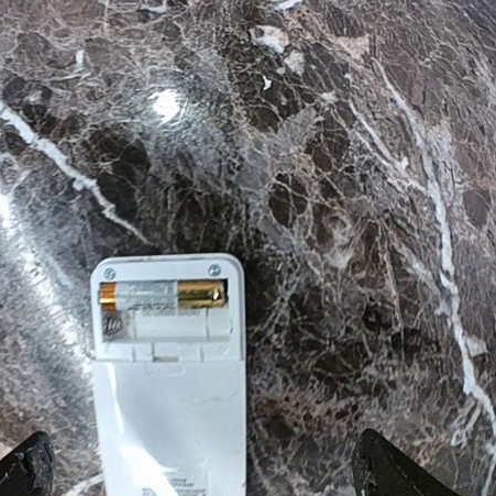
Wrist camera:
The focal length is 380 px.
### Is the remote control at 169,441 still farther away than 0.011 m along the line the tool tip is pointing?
Yes

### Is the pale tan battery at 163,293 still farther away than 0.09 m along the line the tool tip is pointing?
No

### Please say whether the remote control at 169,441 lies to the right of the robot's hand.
No

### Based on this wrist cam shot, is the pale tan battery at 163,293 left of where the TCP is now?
Yes

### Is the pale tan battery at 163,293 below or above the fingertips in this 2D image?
Above

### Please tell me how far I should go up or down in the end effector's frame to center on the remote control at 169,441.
0.022 m down

